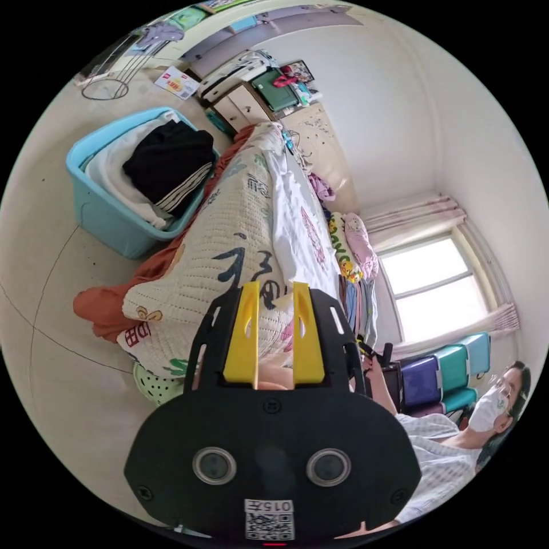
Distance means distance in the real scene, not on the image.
how far between the spot at pixel x=242, y=270 and the spot at pixel x=176, y=353 -> 15.6 centimetres
Estimate the distance from the camera to the spot at pixel x=211, y=345. -> 7.2 centimetres
So how much further back is the spot at pixel x=411, y=292 than the spot at pixel x=176, y=353, then? -> 172.4 centimetres
